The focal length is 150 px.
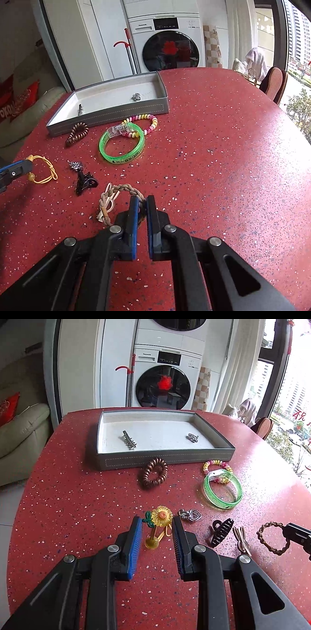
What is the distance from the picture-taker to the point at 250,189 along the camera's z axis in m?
0.162

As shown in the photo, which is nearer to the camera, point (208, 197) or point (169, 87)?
point (208, 197)

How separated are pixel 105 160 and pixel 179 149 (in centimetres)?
11.8

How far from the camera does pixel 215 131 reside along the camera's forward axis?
0.242 metres

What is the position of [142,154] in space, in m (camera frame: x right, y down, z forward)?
(-0.020, -0.002, 0.227)

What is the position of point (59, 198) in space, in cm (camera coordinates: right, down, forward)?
(-14.9, 6.5, 18.6)

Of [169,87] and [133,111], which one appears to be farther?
[169,87]

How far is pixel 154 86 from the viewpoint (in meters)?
0.397

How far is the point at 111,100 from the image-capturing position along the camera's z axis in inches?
14.54

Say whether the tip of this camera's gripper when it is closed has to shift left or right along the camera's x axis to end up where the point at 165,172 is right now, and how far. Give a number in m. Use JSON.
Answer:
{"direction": "right", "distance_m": 0.026}

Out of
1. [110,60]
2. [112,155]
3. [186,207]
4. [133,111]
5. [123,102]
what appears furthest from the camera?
[110,60]

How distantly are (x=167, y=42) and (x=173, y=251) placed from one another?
1365 millimetres

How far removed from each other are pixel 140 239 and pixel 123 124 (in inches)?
7.15

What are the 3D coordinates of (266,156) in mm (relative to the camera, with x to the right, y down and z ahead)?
(184, -1, 191)

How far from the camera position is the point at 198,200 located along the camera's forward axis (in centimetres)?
16.5

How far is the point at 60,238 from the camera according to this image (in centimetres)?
14.2

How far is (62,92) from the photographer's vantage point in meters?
0.979

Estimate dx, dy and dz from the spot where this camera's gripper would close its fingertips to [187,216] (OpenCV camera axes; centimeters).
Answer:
(4.9, 2.5, 2.7)

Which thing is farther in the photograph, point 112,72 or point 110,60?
point 112,72

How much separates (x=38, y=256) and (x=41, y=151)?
248 millimetres

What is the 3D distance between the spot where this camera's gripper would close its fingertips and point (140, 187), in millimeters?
61

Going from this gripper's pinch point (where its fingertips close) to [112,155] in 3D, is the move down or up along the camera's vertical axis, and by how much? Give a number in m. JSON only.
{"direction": "up", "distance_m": 0.043}

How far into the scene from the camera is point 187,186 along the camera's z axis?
18.0 cm

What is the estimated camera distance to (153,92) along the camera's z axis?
0.365m

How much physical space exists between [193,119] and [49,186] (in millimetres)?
291

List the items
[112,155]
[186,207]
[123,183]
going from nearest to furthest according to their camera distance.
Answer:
[186,207]
[123,183]
[112,155]

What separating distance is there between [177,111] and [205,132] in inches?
3.38
